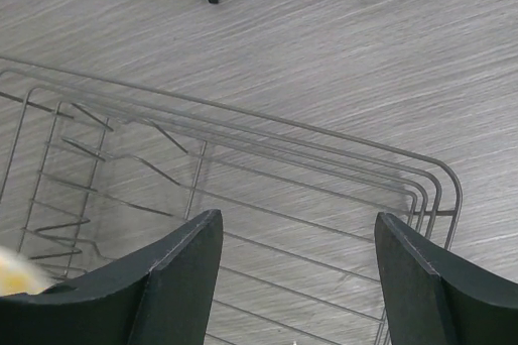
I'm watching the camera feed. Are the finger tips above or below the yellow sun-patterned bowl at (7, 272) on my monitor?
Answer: The finger tips appear above the yellow sun-patterned bowl at (7, 272) in the frame.
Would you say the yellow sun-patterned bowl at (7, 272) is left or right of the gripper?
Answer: For the yellow sun-patterned bowl at (7, 272), it's left.
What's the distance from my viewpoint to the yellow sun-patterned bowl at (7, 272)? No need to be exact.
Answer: 21 centimeters.
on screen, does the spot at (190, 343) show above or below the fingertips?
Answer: The spot at (190, 343) appears below the fingertips in the photo.
